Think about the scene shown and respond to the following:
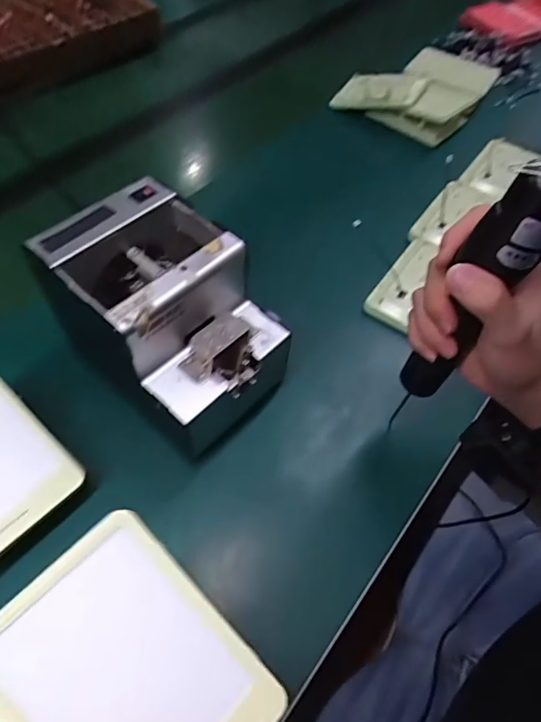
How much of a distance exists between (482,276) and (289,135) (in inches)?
22.55

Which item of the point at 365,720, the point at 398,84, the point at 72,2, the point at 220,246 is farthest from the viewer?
the point at 72,2

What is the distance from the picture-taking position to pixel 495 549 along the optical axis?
21.31 inches

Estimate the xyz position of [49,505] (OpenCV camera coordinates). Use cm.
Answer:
(-17.2, 11.3, 37.0)

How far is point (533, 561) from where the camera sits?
53.2 centimetres

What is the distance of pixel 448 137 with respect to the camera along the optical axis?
0.74 m

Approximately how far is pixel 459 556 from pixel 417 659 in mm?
120

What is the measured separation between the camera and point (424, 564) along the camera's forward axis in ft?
1.78

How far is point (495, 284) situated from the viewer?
0.28 m

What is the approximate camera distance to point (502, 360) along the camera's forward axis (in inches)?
12.27

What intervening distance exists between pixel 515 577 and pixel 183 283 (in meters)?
0.47

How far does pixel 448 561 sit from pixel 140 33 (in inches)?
38.97

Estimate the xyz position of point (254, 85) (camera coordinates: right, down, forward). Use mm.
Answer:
(-31, -516, 888)

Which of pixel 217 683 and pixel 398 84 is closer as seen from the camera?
pixel 217 683

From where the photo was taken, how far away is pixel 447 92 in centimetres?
76.0

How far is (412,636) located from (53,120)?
3.078 ft

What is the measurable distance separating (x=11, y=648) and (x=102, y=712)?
0.193 ft

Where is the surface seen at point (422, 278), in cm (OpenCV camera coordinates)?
(17.1, -9.3, 53.5)

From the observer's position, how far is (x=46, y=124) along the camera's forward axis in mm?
826

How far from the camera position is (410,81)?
73.1 centimetres

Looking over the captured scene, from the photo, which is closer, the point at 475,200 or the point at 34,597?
the point at 34,597

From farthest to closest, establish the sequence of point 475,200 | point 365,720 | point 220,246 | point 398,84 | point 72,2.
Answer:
point 72,2 > point 398,84 > point 475,200 > point 365,720 > point 220,246

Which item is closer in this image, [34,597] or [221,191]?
[34,597]
